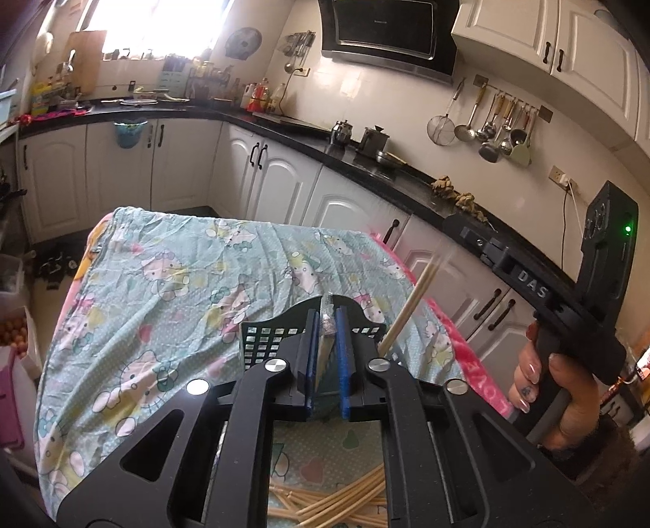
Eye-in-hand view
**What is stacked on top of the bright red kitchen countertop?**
The countertop is black, not red

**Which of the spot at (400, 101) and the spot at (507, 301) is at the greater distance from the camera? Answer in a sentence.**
The spot at (400, 101) is further.

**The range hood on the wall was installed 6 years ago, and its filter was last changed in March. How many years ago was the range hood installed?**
The range hood was installed 6 years ago.

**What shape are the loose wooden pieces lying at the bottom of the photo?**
Long, thin sticks

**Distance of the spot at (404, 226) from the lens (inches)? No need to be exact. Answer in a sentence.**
Its depth is about 30in.

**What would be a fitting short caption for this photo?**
Gripper over a kitchen table

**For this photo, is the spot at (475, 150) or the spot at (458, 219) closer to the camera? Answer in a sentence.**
The spot at (458, 219) is closest.

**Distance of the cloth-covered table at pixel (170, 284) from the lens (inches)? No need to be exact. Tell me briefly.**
Roughly 14in.

